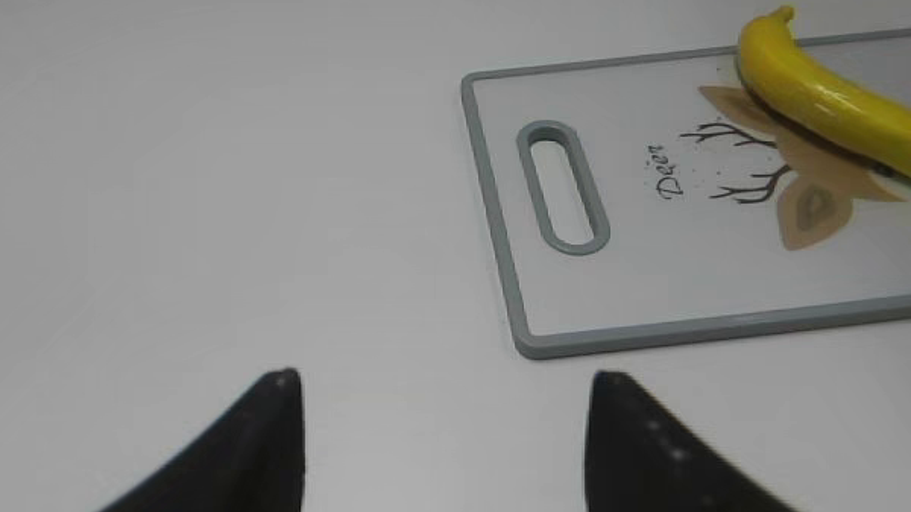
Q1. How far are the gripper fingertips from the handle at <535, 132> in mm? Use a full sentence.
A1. From the end effector fingertips to the handle at <535, 132> it is 375 millimetres.

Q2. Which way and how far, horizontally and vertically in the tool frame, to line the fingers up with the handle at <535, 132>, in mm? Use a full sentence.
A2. It's 63 millimetres to the right and 38 millimetres down in the gripper's frame.

